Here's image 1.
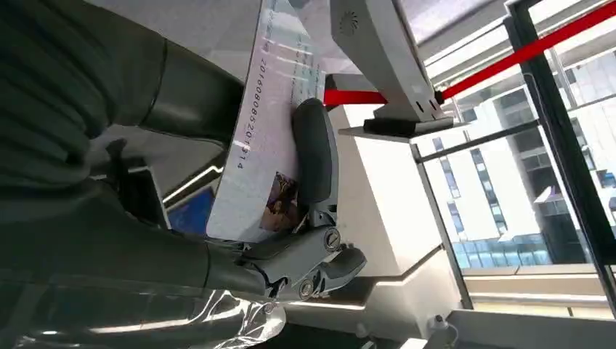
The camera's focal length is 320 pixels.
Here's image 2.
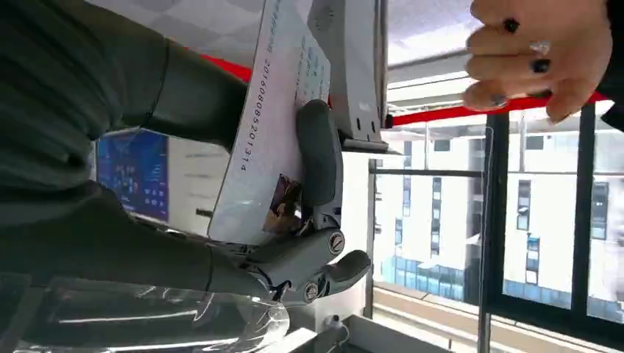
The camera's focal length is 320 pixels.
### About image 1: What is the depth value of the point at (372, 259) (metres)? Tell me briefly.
3.21 m.

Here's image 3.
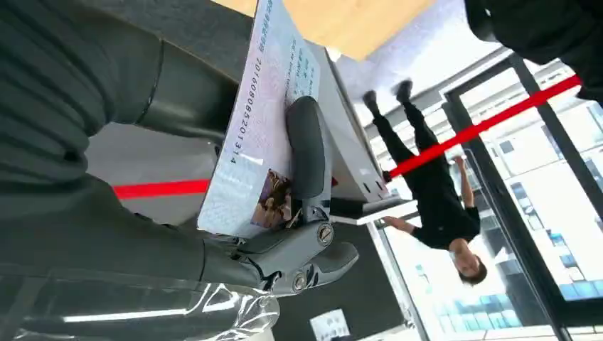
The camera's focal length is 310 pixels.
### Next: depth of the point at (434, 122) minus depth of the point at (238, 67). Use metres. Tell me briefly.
1.81 m more distance.

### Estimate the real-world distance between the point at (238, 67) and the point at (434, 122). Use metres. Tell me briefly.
Looks like 2.65 m.

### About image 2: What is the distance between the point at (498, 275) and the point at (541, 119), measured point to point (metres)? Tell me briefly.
About 1.49 m.

